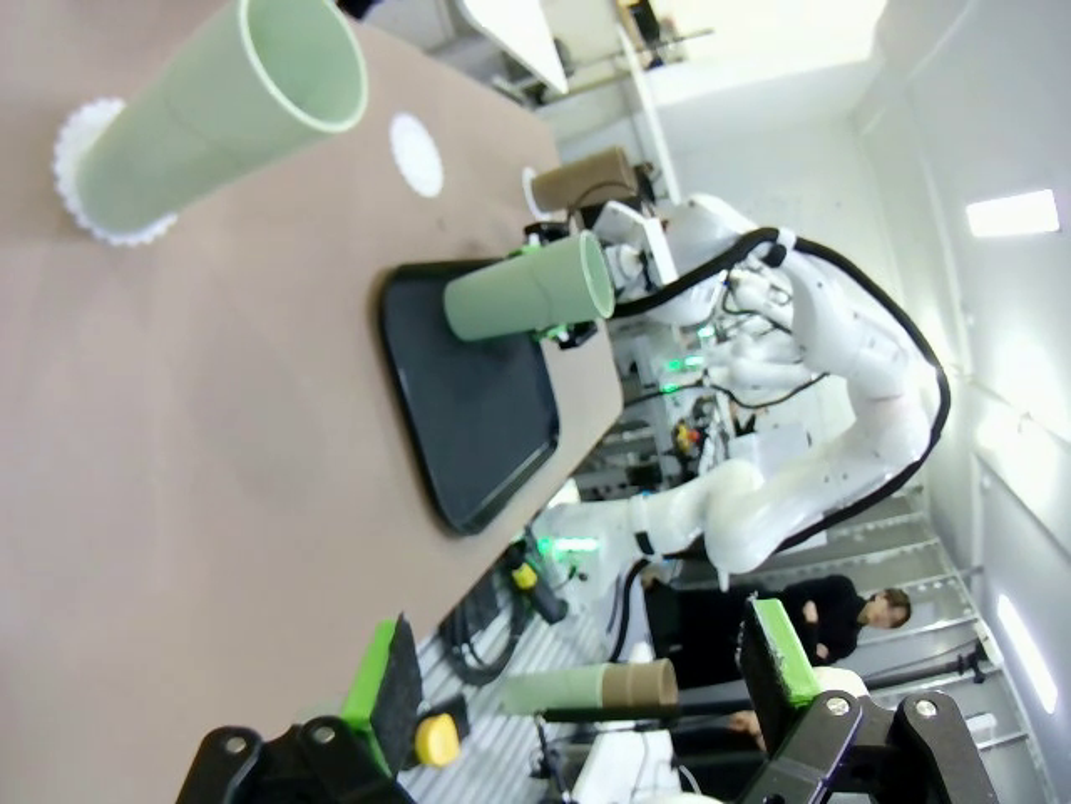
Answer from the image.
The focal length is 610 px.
- Sanity check: how long is the mint cup at (553, 285) really (centimeters)? Just the number.
= 17.2
- I'm curious how wide the mint cup at (553, 285) is. In centimeters, please. Just the number.
= 7.6
- I'd like the distance from the camera to the mint cup at (553, 285). In centimeters, please. Just the number.
= 56.4
- Tell me the distance from the viewpoint to the black tray. In centimeters, please. Just the number.
= 65.1
